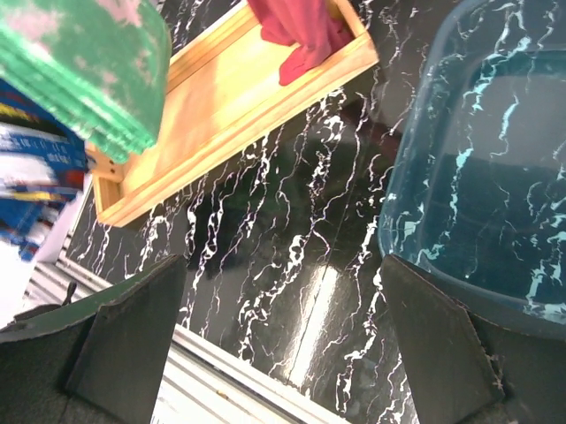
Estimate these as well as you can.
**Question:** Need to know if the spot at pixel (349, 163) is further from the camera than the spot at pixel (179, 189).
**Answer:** no

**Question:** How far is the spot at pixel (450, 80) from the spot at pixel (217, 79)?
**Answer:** Close to 16.1 inches.

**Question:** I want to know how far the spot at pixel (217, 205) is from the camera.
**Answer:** Looks like 23.4 inches.

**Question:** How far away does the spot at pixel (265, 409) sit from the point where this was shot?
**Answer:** Estimated at 18.7 inches.

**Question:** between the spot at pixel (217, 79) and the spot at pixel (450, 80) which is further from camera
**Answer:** Farther: the spot at pixel (217, 79)

